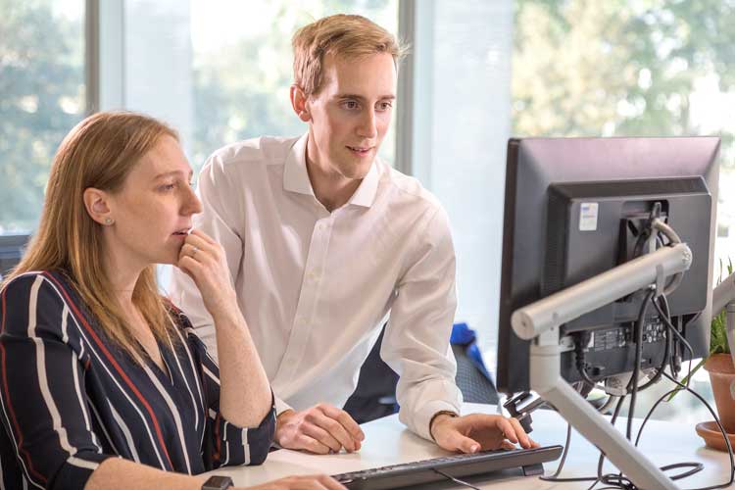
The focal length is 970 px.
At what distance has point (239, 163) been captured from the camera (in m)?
2.34

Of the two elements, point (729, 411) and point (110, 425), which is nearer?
point (110, 425)

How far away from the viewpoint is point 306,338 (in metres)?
2.26

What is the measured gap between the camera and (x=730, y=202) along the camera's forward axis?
141 inches

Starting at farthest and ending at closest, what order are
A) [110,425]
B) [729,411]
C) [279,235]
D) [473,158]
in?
[473,158], [279,235], [729,411], [110,425]

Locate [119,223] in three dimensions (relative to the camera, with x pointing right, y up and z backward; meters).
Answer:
(-0.40, 0.03, -1.56)

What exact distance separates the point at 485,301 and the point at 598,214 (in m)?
2.51

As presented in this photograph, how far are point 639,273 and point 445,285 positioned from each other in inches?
33.0

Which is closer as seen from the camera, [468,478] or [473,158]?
[468,478]

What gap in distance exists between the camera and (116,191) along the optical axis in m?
1.55

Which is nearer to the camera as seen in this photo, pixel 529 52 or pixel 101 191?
pixel 101 191

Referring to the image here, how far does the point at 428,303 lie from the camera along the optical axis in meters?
2.12

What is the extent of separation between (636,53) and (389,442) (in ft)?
8.00

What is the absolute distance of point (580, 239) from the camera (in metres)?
1.40

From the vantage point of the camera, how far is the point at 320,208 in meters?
2.28

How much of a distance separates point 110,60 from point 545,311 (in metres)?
3.14

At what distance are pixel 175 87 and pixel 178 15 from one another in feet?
0.96

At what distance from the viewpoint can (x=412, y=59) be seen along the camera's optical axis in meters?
4.02

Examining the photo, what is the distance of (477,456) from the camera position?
1.65 metres

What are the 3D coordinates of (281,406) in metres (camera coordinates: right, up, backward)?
(-0.17, -0.33, -1.96)

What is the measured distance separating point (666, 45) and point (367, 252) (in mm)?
2012

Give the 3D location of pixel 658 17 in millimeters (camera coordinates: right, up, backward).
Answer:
(1116, 875, -3717)

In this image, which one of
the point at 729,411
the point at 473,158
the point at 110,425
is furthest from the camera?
the point at 473,158
